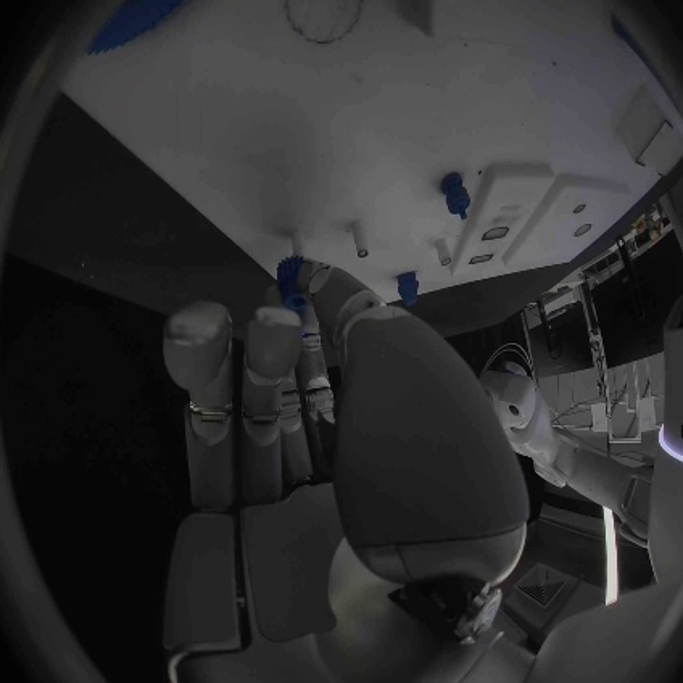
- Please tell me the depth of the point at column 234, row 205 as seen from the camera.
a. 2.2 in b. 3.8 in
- b
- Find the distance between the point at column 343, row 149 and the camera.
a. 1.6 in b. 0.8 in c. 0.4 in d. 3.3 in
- d
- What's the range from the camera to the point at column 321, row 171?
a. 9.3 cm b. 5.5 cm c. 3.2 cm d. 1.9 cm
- a
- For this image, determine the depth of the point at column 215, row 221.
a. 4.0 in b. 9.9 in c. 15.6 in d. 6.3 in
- a
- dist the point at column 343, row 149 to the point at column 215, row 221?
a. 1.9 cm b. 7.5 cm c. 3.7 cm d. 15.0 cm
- b
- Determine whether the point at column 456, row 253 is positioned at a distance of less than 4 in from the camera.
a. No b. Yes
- a
